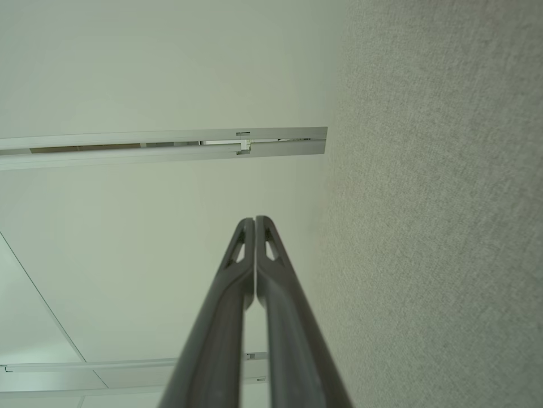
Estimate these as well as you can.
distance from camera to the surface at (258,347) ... 48.1 inches
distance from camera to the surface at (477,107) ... 6.2 inches
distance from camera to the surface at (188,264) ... 36.0 inches
